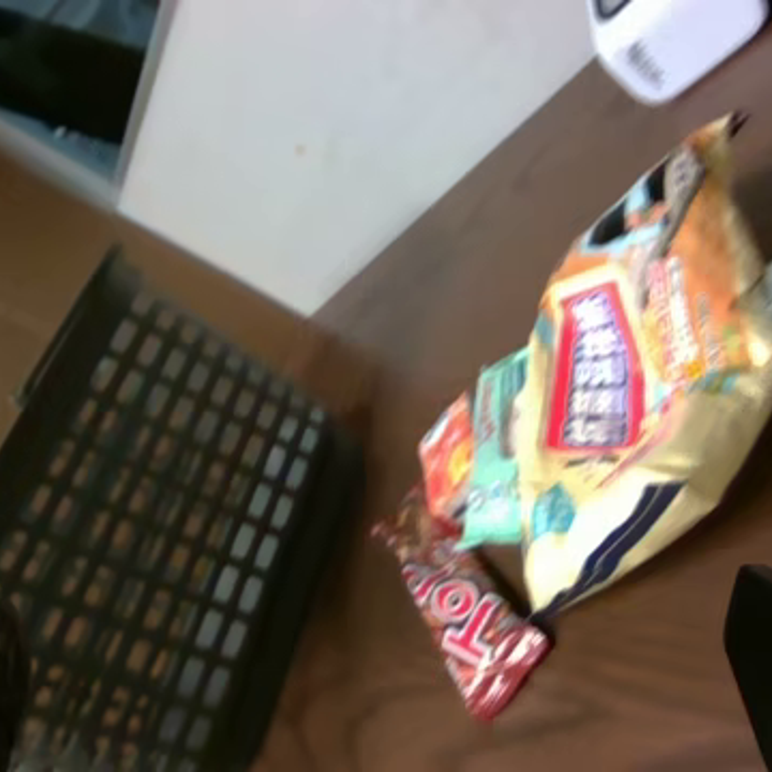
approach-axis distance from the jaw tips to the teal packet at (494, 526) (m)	0.22
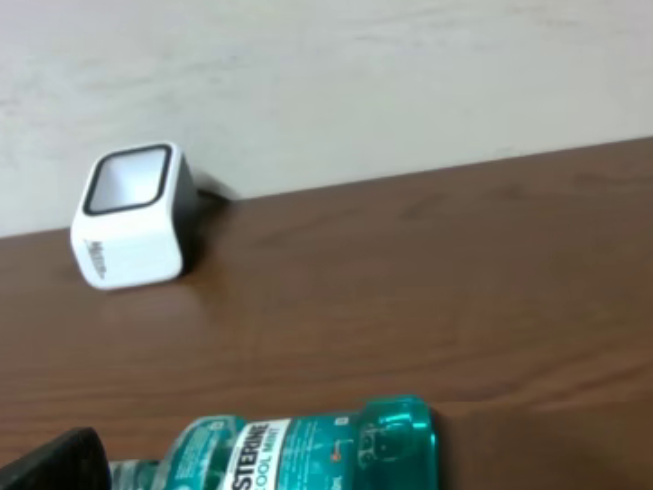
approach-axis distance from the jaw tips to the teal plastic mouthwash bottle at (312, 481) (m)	0.12
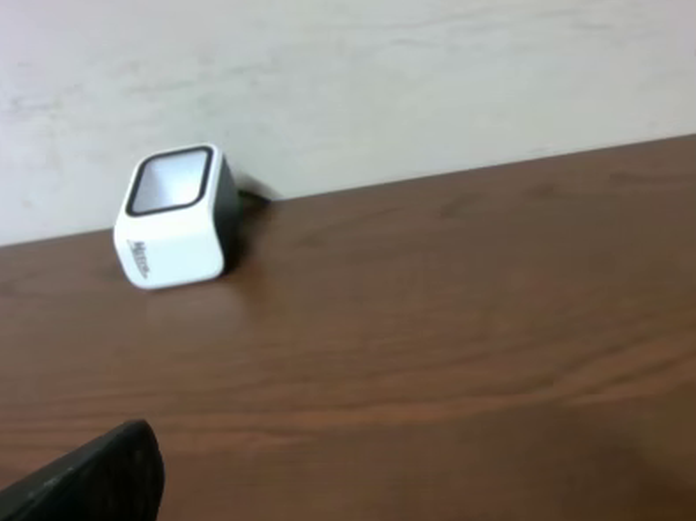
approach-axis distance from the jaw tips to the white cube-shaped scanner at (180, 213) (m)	0.37
